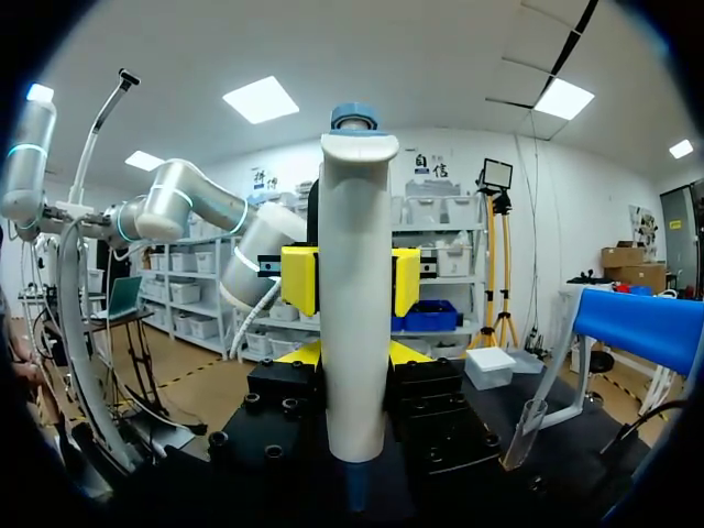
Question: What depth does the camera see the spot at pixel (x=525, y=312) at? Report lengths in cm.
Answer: 199.7 centimeters

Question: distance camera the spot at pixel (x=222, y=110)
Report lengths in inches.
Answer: 70.6 inches

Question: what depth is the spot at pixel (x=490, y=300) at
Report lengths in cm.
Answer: 153.5 centimeters

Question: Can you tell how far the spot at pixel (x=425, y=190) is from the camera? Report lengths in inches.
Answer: 90.3 inches

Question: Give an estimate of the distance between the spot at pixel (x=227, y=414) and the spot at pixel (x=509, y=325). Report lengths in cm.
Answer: 239.9 centimeters

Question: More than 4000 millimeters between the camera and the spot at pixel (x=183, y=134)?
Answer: No

